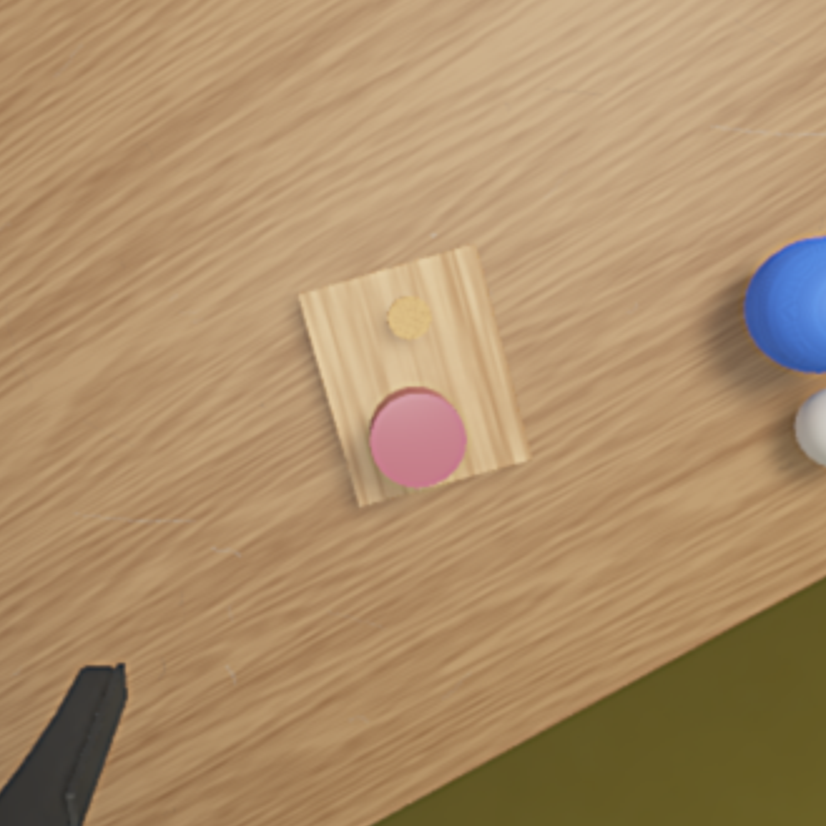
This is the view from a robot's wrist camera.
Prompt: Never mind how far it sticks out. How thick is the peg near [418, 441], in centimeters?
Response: 4.8

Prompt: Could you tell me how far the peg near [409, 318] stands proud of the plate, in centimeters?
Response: 0.9

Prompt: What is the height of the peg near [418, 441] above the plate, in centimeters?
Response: 2.9

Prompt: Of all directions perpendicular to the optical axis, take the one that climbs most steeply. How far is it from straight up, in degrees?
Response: 80

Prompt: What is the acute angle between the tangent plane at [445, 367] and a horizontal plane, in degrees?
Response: 0

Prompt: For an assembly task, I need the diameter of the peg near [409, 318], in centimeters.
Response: 2.2

